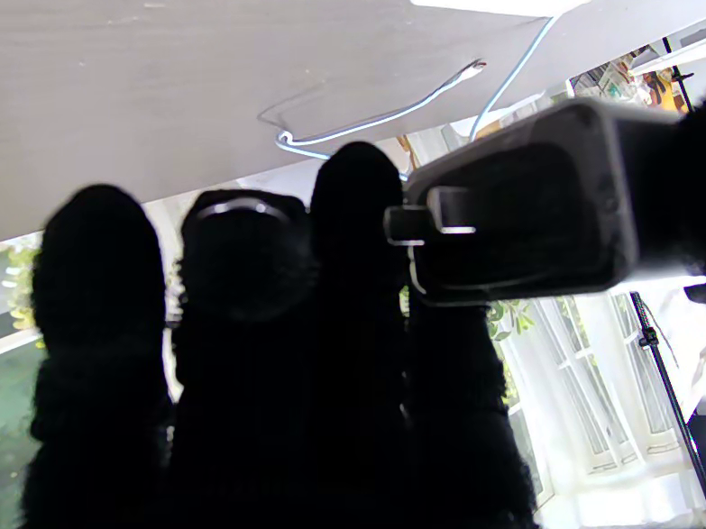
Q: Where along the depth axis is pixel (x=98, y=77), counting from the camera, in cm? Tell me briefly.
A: About 16.1 centimeters.
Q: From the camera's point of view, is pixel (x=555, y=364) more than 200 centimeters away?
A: No.
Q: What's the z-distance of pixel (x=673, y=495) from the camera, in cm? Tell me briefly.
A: Close to 114.4 centimeters.
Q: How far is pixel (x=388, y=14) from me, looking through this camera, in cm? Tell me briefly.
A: It's roughly 21.6 centimeters from the lens.
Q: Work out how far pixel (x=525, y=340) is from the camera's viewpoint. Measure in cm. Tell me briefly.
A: Close to 95.3 centimeters.
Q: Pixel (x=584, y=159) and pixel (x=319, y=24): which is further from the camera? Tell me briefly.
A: My answer is pixel (x=319, y=24).
